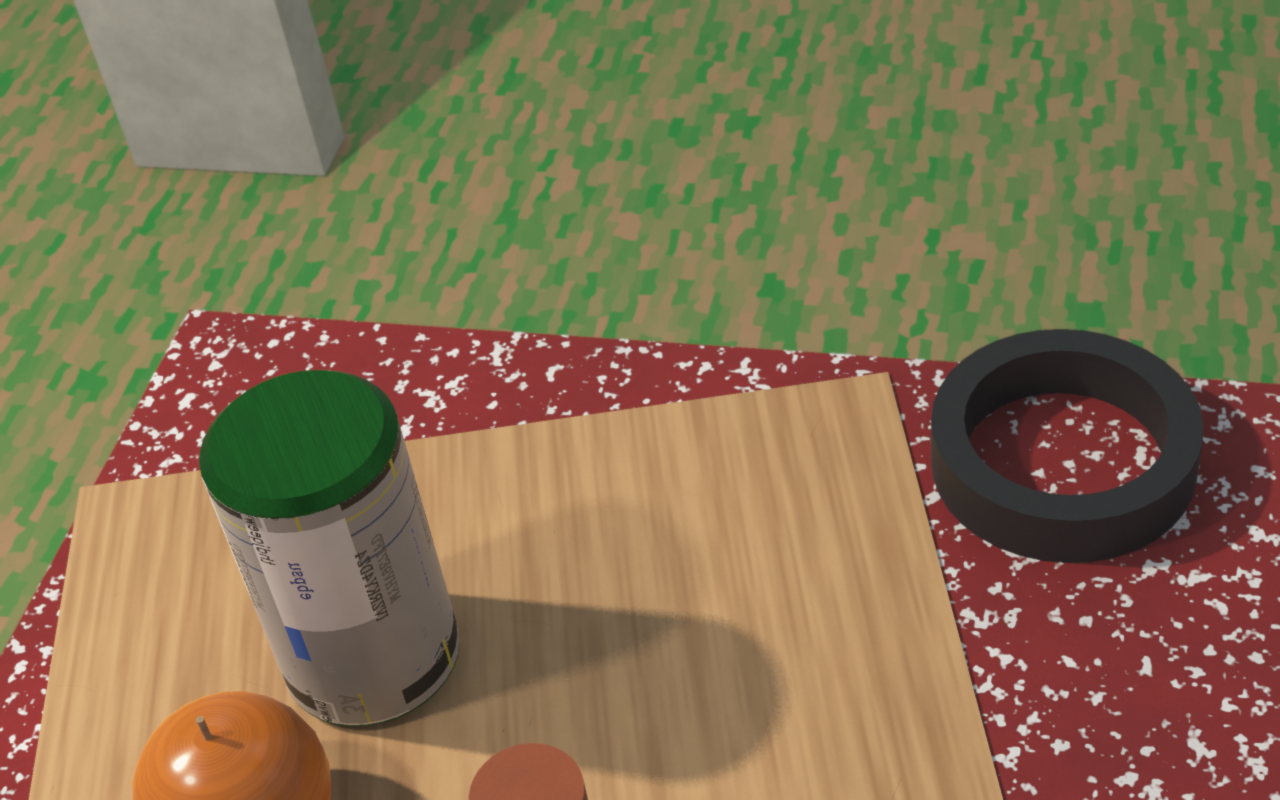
The spot at (835, 480) or the can at (333, 544): which one is nearer the camera? The can at (333, 544)
The spot at (387, 388) or the spot at (1274, 111): which one is nearer the camera? The spot at (387, 388)
The spot at (185, 754) or the spot at (776, 290): which one is nearer the camera? The spot at (185, 754)
The spot at (758, 456) or the spot at (341, 414): which one is nearer the camera? The spot at (341, 414)
